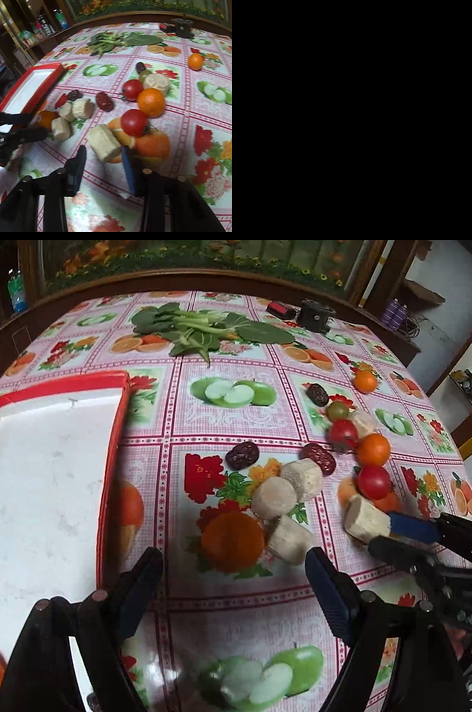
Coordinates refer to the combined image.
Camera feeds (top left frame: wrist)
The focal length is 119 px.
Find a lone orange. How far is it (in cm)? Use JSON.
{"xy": [195, 61], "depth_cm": 14.7}
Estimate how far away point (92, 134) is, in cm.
12.9
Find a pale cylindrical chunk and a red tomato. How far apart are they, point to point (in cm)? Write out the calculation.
Pale cylindrical chunk: at (103, 143), depth ~ 11.4 cm
Red tomato: at (134, 122), depth ~ 12.3 cm
Offset in the image plane ~ 3.8 cm
Depth offset = 12.3 - 11.4 = 0.9 cm
Total distance = sqrt(offset in the image plane**2 + depth offset**2) = sqrt(3.8**2 + 0.9**2) = 3.9 cm
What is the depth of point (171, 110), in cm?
14.1
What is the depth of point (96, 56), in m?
0.29
